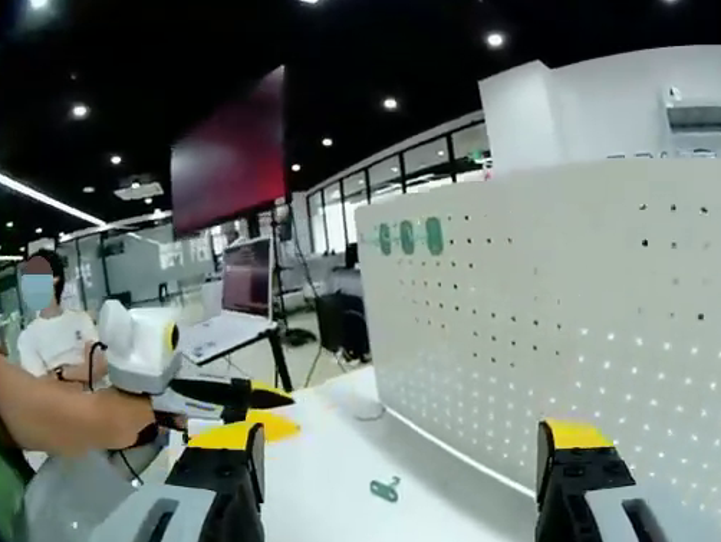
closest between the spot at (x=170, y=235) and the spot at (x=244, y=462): The spot at (x=244, y=462)
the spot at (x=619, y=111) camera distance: 151.5 cm
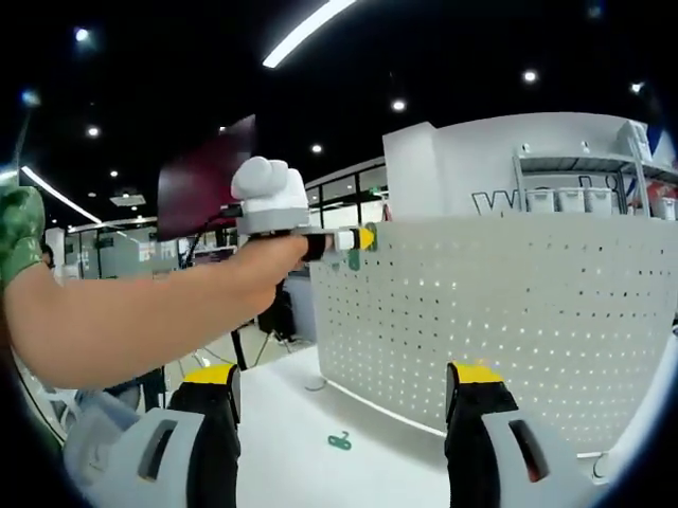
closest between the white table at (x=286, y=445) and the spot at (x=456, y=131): The white table at (x=286, y=445)
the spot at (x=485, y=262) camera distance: 23.6 cm
